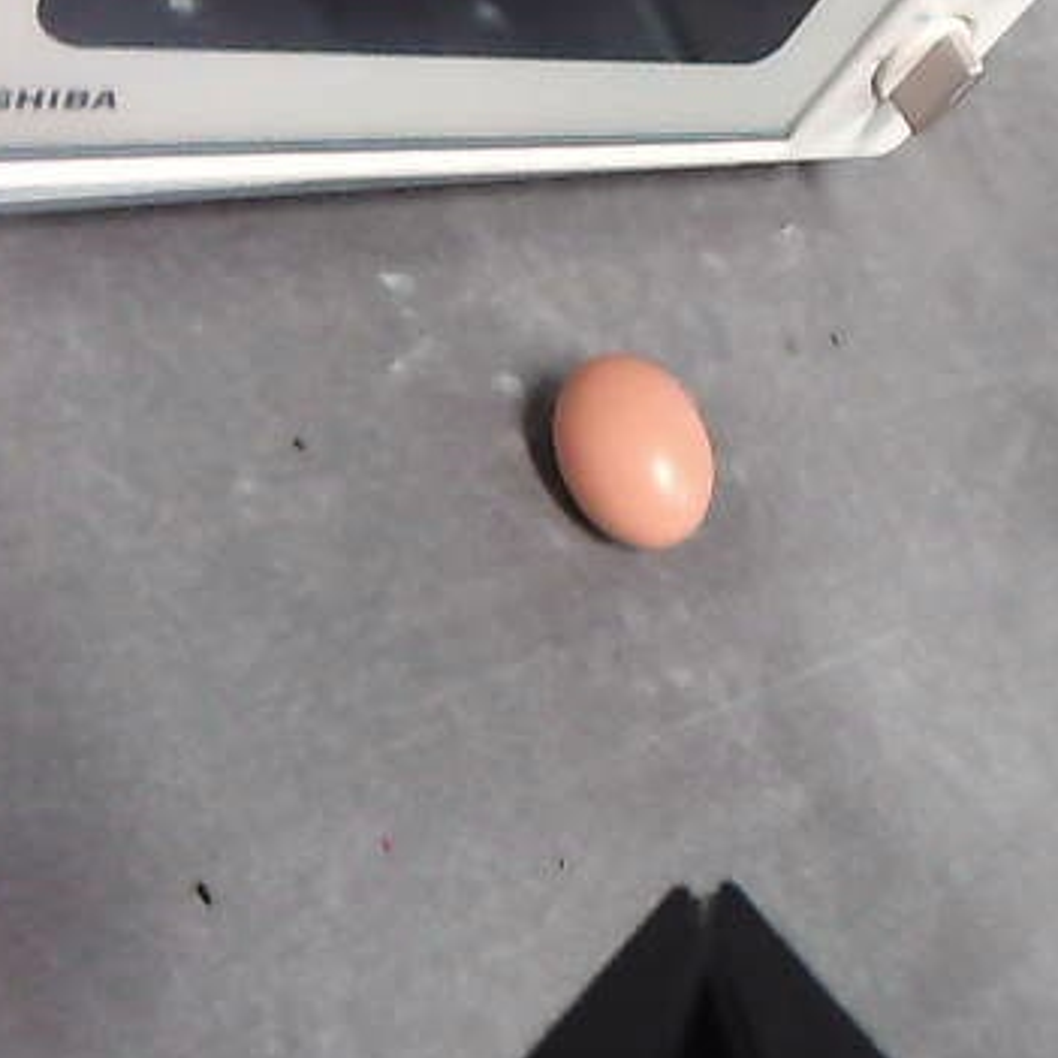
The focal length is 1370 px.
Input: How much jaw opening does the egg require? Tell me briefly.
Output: 4.4cm or so.
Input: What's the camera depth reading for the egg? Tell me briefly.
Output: Close to 38.5cm.
